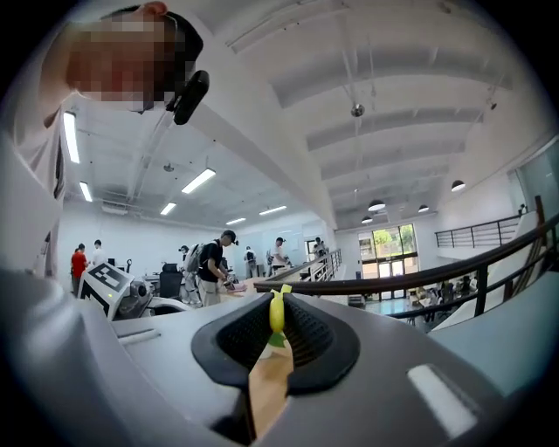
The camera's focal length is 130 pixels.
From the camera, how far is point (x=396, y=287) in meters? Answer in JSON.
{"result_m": 0.53}
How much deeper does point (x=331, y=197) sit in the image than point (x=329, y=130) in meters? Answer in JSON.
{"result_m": 2.68}
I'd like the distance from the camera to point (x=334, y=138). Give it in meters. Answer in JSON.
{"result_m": 2.58}
